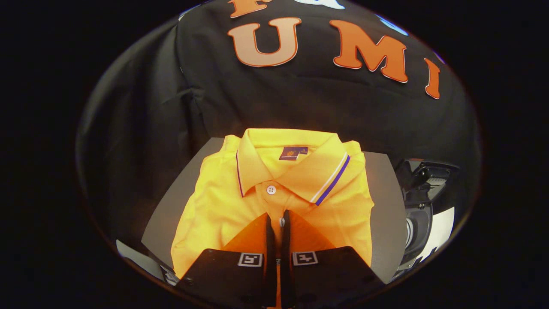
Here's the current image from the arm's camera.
From the lens, the grey table seen at (171, 214) is about 0.171 m away.
In camera coordinates, the spot at pixel (266, 123) has a depth of 0.707 m.
The distance from the camera to the folded yellow polo shirt seen at (223, 201) is 0.162 m.
The z-distance from the camera to the spot at pixel (230, 65) is 0.497 m.
The camera sees the spot at pixel (289, 69) at a depth of 0.473 m.
